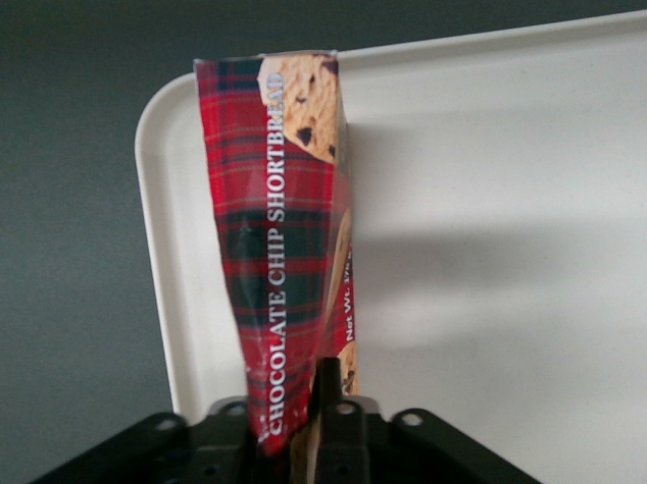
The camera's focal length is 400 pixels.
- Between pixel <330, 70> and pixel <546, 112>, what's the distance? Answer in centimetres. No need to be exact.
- About 14 centimetres apart.
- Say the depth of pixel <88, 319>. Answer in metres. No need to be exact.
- I'd estimate 0.20 metres.
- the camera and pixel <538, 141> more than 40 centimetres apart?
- No.
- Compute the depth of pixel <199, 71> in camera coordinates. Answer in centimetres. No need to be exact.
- 9 centimetres or so.
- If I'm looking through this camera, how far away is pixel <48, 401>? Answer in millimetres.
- I'd say 204 millimetres.
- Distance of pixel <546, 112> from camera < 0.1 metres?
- No.
